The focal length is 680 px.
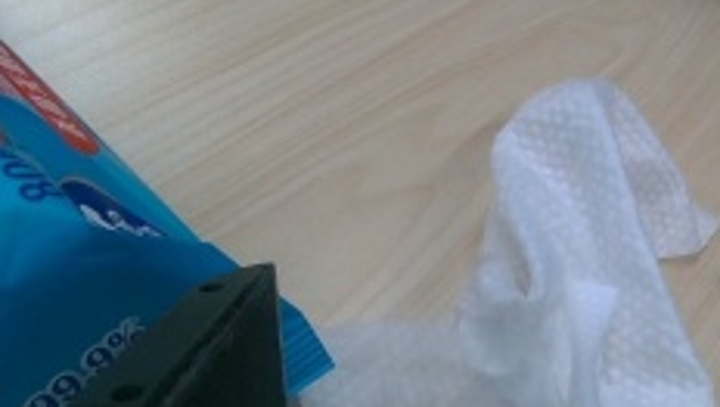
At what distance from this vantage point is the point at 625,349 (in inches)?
5.92

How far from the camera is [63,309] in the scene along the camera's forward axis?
0.326 feet

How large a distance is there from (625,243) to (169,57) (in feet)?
0.529

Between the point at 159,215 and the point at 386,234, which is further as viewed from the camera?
the point at 386,234

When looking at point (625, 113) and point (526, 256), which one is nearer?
point (526, 256)

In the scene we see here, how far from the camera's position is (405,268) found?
18.8cm

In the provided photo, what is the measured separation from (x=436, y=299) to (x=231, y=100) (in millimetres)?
96

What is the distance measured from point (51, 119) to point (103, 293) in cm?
8.3

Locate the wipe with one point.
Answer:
(560, 355)

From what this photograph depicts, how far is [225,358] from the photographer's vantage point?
0.260ft

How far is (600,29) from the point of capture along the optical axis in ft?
0.889

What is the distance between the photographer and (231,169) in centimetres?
20.9

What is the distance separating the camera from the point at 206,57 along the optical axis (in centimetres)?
24.1

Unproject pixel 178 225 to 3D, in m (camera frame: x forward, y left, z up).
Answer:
(0.175, 0.044, -0.006)

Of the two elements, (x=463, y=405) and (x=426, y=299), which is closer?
(x=463, y=405)

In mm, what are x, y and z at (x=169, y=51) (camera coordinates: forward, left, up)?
(242, 62, 50)

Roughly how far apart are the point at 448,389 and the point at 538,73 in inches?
5.31

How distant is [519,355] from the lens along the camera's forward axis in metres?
0.138
